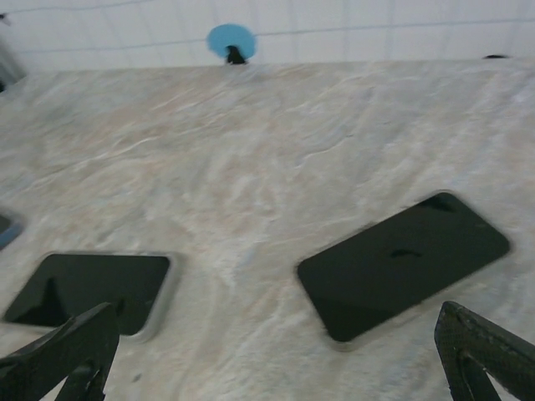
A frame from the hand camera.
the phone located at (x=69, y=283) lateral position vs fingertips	left 18.0 centimeters
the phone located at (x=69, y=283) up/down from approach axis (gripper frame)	down 11.7 centimeters
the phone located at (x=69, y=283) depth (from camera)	28.4 centimeters
